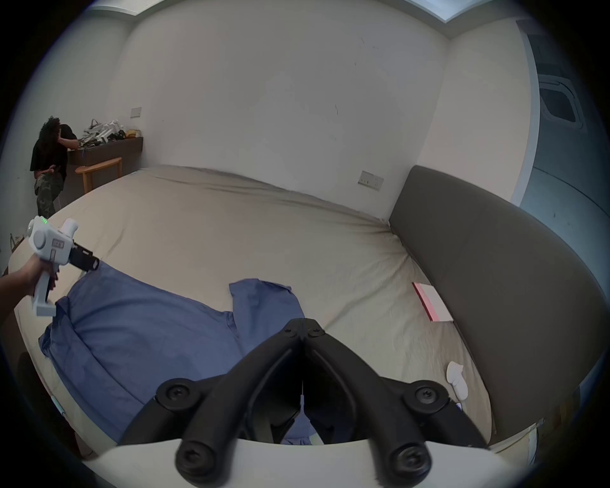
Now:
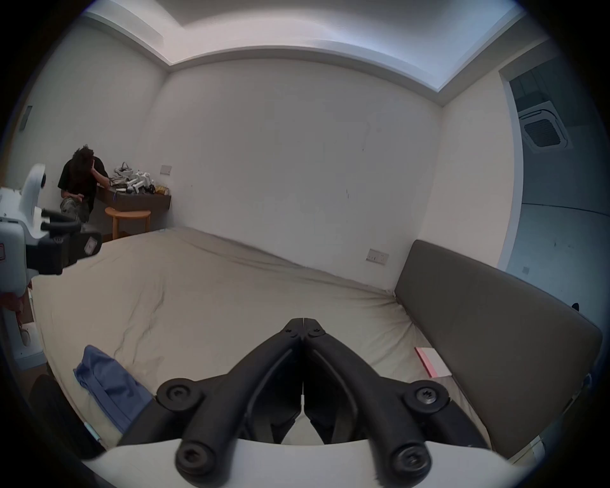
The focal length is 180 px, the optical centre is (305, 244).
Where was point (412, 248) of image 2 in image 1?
[410, 173]
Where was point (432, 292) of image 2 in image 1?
[433, 222]
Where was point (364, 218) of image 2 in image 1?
[356, 136]
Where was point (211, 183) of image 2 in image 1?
[183, 114]
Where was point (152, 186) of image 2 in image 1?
[121, 131]
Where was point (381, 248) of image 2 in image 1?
[375, 171]
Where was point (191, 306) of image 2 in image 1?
[150, 237]
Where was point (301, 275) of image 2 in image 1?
[284, 199]
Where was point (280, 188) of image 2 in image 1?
[258, 107]
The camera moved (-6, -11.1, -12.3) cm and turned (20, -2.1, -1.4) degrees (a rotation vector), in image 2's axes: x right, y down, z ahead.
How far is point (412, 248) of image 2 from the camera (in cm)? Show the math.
Match in image 1: (410, 173)
Lens distortion: too large to triangulate
Estimated depth ≈ 127.1 cm
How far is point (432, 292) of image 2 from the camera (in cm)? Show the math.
Match in image 1: (433, 222)
Lens distortion: too large to triangulate
Estimated depth ≈ 87.4 cm
